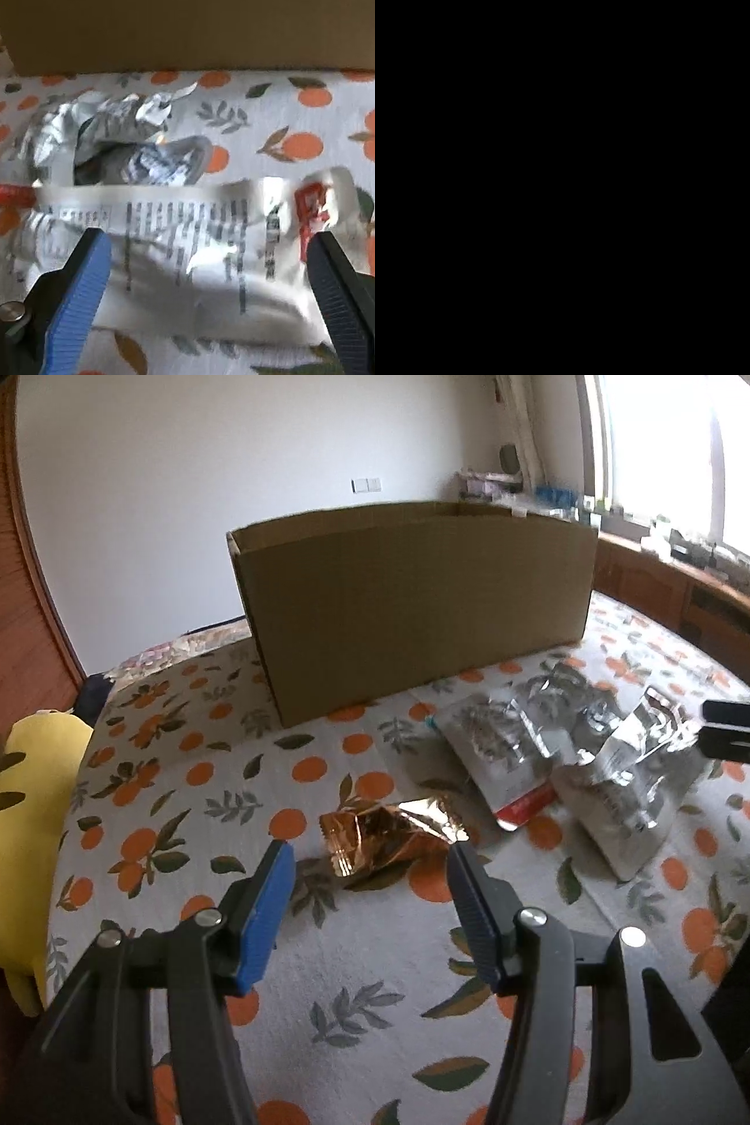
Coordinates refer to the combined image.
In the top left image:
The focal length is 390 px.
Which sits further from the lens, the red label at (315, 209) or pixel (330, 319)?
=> red label at (315, 209)
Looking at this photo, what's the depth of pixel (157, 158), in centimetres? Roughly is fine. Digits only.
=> 19
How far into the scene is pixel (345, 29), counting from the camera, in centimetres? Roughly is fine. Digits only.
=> 21
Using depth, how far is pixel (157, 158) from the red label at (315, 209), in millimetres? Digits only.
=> 78
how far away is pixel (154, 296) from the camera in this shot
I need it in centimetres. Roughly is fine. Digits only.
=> 15
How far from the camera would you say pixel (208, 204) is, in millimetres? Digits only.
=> 168
